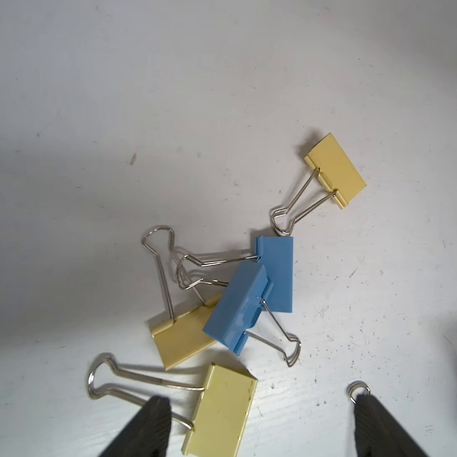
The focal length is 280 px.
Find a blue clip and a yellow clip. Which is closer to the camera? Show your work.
Blue clip: pixel (272, 247), depth ≈ 20.3 cm
Yellow clip: pixel (213, 437), depth ≈ 17.3 cm
Comparison: 17.3 < 20.3
Answer: yellow clip
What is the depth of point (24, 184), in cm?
16.2
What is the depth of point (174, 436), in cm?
18.2
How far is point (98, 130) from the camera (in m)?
0.179
